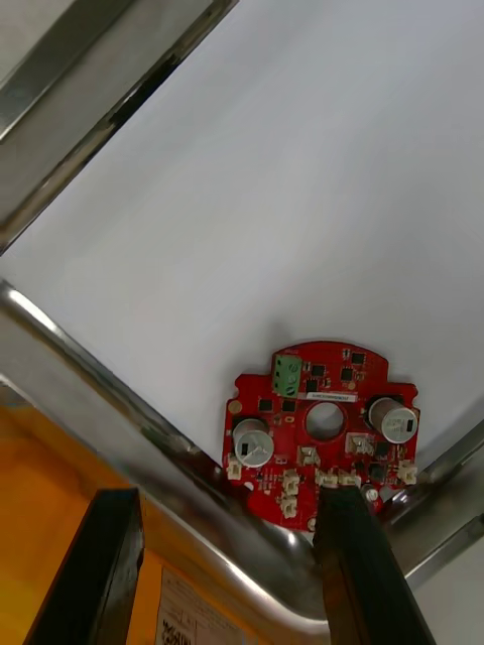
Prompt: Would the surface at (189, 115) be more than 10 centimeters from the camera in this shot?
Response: Yep

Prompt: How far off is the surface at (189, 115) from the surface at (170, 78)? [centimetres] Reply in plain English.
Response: The direct distance between the surface at (170, 78) and the surface at (189, 115) works out to 1.5 centimeters.

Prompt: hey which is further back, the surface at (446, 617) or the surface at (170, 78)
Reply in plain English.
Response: Of the surface at (446, 617) and the surface at (170, 78), the one farther from the camera is the surface at (446, 617).

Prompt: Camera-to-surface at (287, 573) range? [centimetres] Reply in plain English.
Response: In camera coordinates, the surface at (287, 573) has a depth of 18.6 centimeters.

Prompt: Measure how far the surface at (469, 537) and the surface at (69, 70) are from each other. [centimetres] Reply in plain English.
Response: Taking depth into account, the surface at (469, 537) and the surface at (69, 70) are 24.2 centimeters apart.

